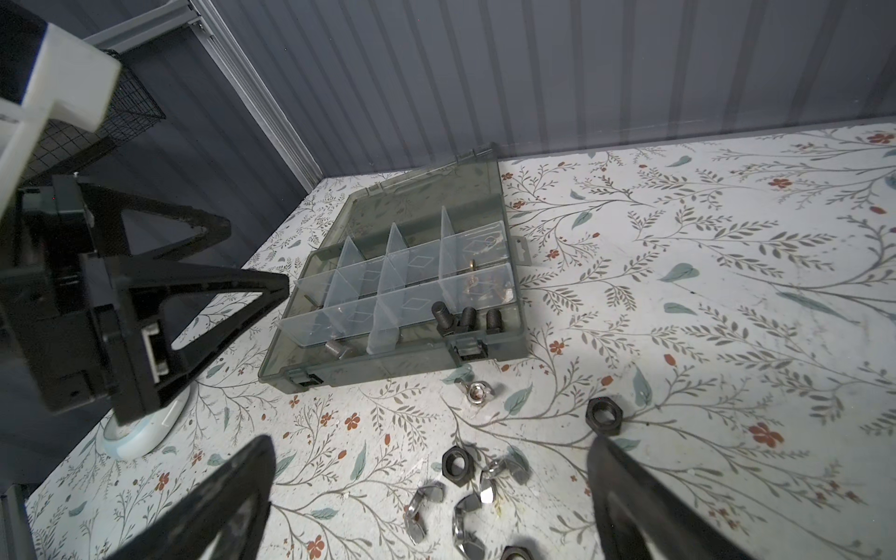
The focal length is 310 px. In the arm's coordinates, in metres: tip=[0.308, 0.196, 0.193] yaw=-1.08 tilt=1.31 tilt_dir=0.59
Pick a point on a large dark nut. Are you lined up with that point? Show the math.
Large dark nut: at (458, 475)
Spot straight below the gripper: (531, 557)
Gap right in the picture ≈ -0.043 m
Gap up in the picture ≈ 0.047 m
Picture right, in the arm's axes = (cos(yaw), sin(yaw)) = (cos(-1.08), sin(-1.08)) = (0.471, -0.882)
Picture up, in the arm's axes = (-sin(yaw), cos(yaw)) = (0.882, 0.471)
Move = gap right * picture right + gap up * picture up = -0.043 * (0.471, -0.882) + 0.047 * (0.882, 0.471) = (0.021, 0.060) m
Goal = tip + move = (0.308, 0.196) + (0.021, 0.060) = (0.329, 0.256) m
Length of the move = sqrt(0.021^2 + 0.060^2) = 0.064 m
Lined up (within 0.02 m)? 0.064 >= 0.02, so no
